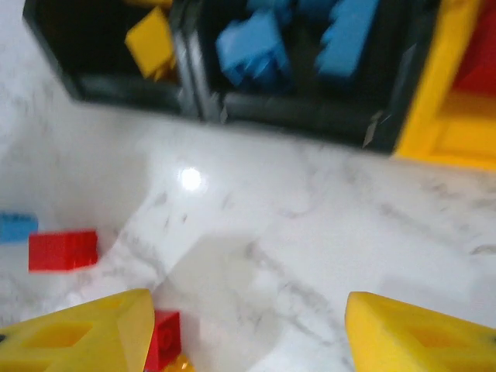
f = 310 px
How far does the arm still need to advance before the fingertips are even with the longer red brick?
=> Around 12.2 centimetres forward.
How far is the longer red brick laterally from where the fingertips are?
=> 14.4 centimetres left.
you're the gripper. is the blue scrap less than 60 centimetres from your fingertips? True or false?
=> true
